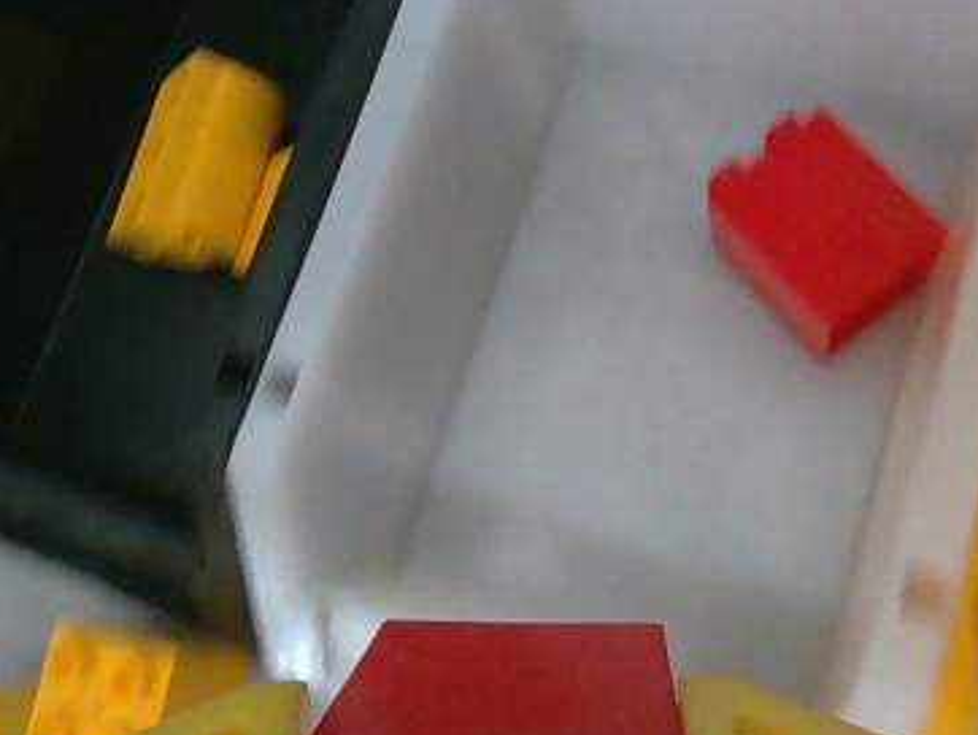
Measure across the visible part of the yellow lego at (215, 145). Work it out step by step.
True size: about 5.2 cm
Endpoints: (174, 262), (243, 69)
Size in pixels = sqrt((243 - 174)^2 + (262 - 69)^2) = 205 px
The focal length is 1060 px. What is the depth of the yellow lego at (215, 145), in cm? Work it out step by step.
Distance from the camera = focal length * true size / size in pixels = 1060 * 5.2 / 205 = 26.9 cm
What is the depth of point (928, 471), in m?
0.16
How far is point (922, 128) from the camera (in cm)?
24.6
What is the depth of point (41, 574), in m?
0.28
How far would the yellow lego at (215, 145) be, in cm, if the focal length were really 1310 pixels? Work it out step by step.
Distance from the camera = focal length * true size / size in pixels = 1310 * 5.2 / 205 = 33.2 cm
